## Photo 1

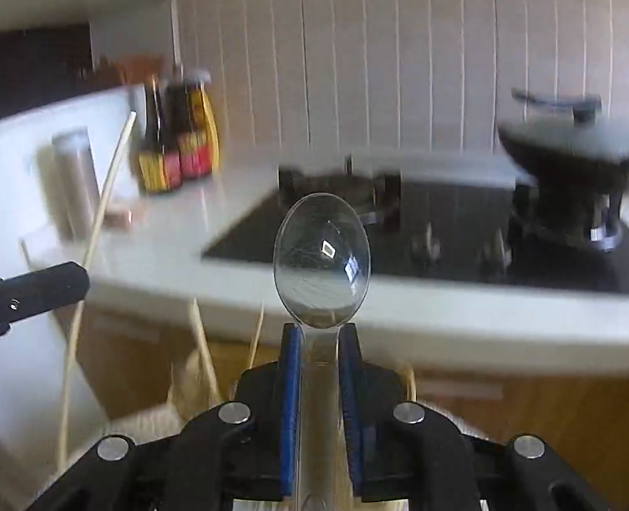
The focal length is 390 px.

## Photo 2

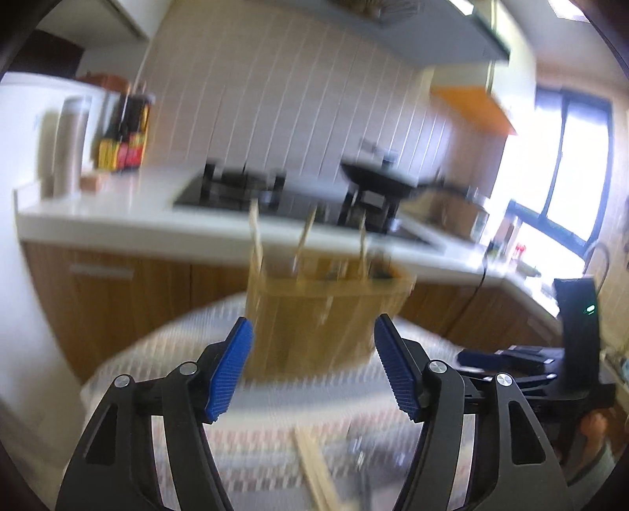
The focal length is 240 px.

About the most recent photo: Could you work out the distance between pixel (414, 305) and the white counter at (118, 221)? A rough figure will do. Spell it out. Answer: twenty-seven inches
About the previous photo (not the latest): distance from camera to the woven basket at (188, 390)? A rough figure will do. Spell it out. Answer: eleven inches
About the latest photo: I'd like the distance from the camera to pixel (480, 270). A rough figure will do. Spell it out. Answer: twenty-five inches
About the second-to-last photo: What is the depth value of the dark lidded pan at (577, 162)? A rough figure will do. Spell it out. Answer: eighteen inches
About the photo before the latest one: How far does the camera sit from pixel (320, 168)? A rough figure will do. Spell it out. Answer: thirty-eight inches
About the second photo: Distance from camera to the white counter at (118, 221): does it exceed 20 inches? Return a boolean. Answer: false
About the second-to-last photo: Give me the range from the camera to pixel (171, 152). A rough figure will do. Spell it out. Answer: thirty-two inches
